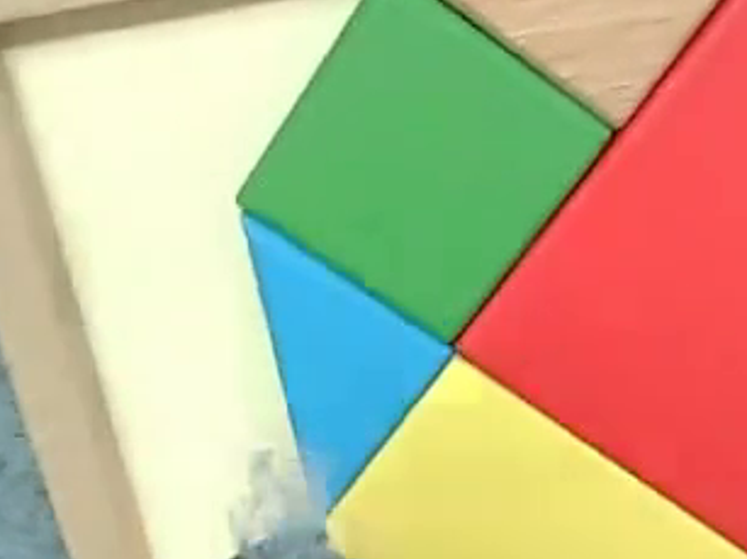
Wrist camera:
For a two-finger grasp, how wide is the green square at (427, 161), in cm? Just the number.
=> 3
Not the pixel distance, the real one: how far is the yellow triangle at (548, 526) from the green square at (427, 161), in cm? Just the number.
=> 6
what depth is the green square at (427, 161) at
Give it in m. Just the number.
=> 0.14
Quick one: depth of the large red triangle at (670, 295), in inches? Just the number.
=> 6
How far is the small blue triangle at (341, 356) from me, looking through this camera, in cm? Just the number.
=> 15
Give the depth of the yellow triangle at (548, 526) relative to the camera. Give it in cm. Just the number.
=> 16
